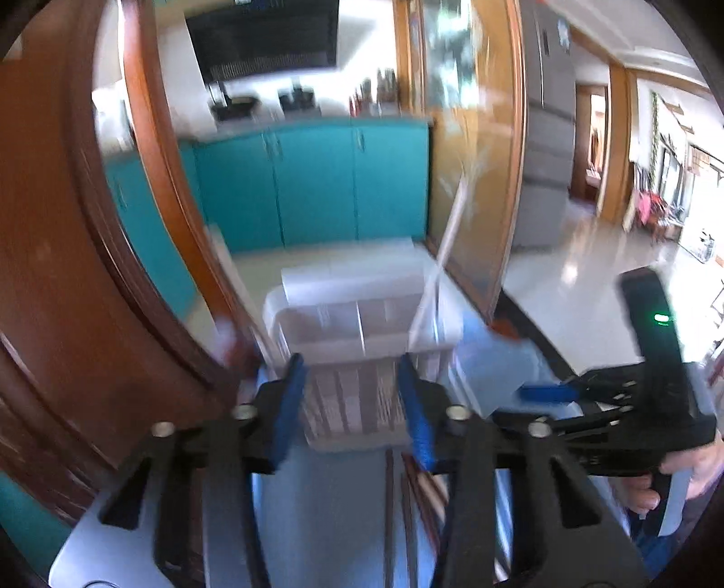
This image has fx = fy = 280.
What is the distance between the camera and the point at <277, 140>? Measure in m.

1.224 m

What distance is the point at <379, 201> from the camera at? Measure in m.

1.486 m

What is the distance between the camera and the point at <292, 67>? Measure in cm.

132.0 cm

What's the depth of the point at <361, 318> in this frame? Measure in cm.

25.2 cm

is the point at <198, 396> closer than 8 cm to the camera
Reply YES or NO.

NO

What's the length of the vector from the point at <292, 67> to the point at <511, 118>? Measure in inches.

55.3 in

